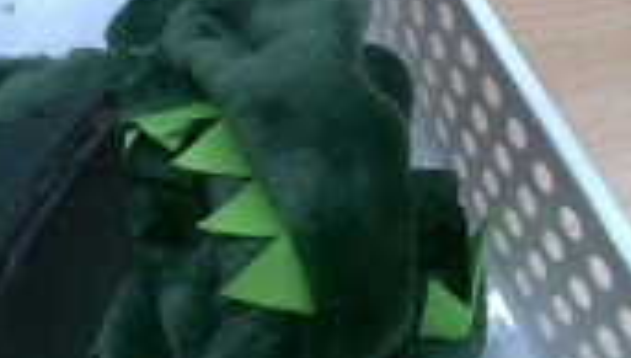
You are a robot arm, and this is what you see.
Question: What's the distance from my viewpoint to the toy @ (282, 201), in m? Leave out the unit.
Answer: 0.168

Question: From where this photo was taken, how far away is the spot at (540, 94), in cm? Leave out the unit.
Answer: 20.4

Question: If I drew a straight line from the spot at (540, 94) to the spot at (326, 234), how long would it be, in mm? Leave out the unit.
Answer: 75

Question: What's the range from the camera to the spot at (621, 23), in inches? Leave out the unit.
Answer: 12.0

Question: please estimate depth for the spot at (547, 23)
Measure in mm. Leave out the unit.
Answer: 304

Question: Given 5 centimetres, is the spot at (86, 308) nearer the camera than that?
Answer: no

